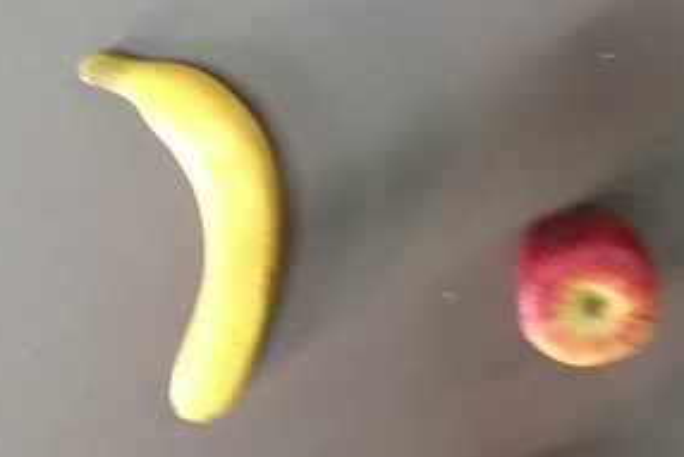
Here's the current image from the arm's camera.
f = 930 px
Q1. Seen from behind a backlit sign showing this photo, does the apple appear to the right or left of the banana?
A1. Left

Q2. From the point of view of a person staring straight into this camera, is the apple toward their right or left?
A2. Left

